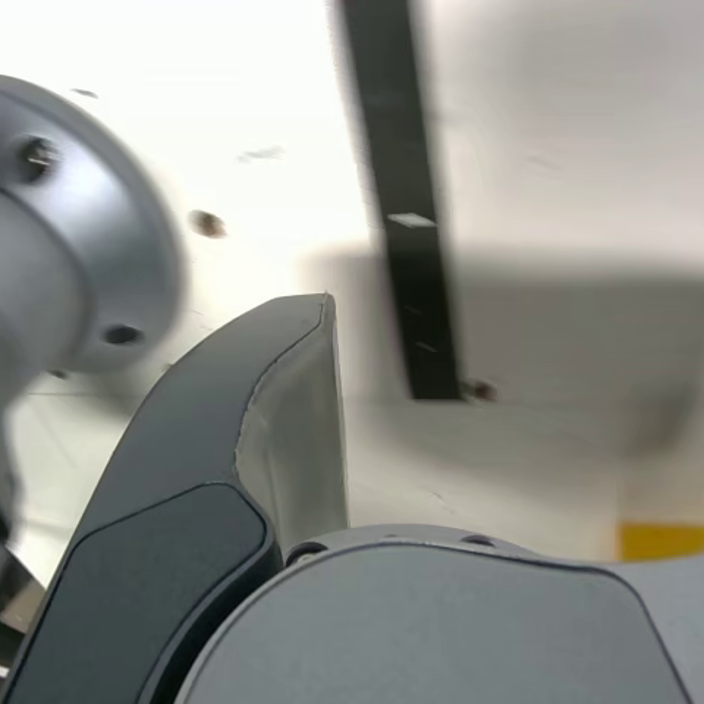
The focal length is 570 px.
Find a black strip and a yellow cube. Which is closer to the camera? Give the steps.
Black strip: at (407, 207), depth ~ 15.7 cm
Yellow cube: at (665, 539), depth ~ 20.9 cm
Comparison: 15.7 < 20.9
Answer: black strip
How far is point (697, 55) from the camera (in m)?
0.12
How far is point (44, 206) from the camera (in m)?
0.16
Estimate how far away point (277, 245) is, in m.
0.17
